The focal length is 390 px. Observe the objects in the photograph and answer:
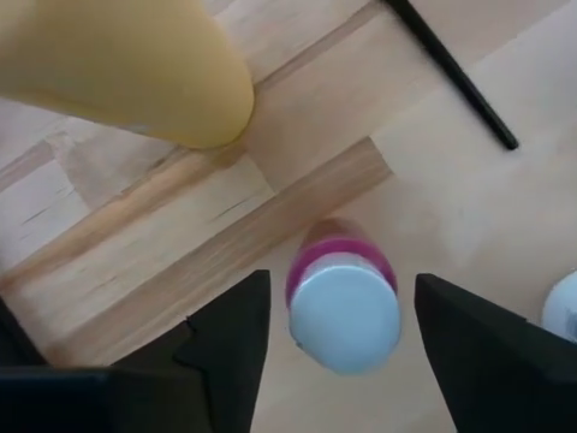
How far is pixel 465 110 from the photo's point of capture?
180 millimetres

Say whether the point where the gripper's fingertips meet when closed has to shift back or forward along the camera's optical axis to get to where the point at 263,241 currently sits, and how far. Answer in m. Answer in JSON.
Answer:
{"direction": "forward", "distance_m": 0.088}

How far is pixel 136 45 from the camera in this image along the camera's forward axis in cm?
8.4

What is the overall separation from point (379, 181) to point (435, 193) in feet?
0.092

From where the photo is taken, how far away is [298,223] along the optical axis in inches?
7.63

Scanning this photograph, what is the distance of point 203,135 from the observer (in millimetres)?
160

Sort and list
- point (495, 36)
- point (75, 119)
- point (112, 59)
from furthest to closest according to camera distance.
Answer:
point (75, 119)
point (495, 36)
point (112, 59)

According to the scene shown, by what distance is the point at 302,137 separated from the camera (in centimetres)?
19.0

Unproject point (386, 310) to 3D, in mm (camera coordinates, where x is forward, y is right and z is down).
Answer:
(91, 23, 22)

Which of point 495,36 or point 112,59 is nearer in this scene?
point 112,59

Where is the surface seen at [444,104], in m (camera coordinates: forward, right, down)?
(0.181, 0.074, -0.053)

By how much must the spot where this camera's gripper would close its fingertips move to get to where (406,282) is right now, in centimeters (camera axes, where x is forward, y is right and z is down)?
(8.2, 4.3, 1.2)

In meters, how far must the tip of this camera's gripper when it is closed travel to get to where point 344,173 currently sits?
0.091

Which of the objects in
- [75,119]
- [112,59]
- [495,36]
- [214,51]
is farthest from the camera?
[75,119]

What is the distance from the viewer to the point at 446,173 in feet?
0.603

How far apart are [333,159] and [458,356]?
12.4 centimetres

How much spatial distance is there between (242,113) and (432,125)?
90 millimetres

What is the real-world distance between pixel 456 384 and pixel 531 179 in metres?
0.138

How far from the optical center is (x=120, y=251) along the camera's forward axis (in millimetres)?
205

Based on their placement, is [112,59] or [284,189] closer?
[112,59]

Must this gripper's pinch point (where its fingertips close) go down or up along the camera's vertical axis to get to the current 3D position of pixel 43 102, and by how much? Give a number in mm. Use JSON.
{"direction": "up", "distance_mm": 44}

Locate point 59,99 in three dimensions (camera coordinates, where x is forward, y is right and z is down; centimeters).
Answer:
(8.2, -4.7, -2.4)

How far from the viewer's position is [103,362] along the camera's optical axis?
0.211 metres

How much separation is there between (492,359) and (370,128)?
13.7cm

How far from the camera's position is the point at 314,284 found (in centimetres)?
9.4

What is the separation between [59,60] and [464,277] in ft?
0.598

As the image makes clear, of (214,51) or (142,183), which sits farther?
(142,183)
